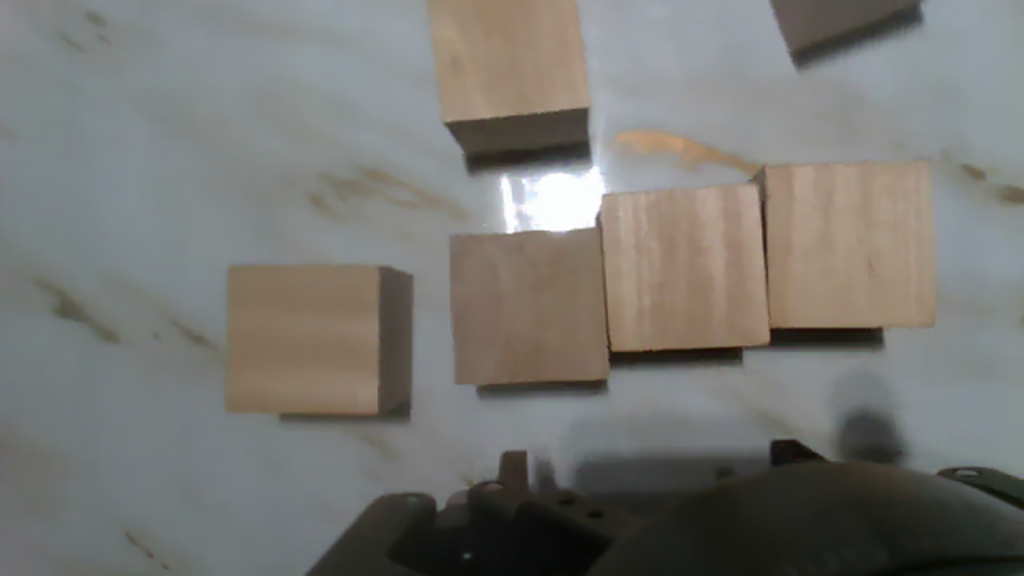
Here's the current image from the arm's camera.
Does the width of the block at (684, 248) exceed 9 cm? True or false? false
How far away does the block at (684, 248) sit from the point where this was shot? approx. 27.3 cm
